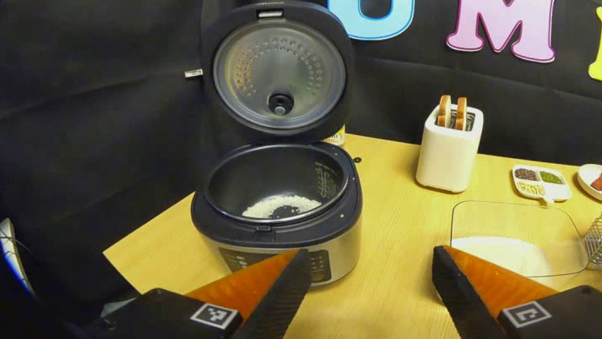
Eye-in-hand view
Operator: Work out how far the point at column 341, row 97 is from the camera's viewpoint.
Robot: About 15.9 inches
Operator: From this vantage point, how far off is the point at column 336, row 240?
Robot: About 11.4 inches
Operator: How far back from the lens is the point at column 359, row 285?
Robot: About 14.5 inches
